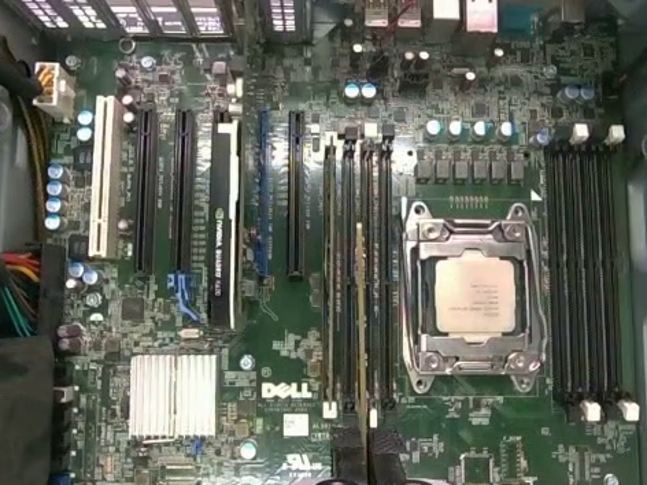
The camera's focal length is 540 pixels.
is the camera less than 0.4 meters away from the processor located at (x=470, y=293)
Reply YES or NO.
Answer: YES
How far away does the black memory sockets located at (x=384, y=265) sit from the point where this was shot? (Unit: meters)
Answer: 0.292 meters
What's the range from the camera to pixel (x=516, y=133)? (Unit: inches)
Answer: 12.0 inches
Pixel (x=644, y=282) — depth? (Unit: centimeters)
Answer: 28.9 centimeters
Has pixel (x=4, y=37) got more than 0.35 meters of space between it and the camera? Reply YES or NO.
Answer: NO
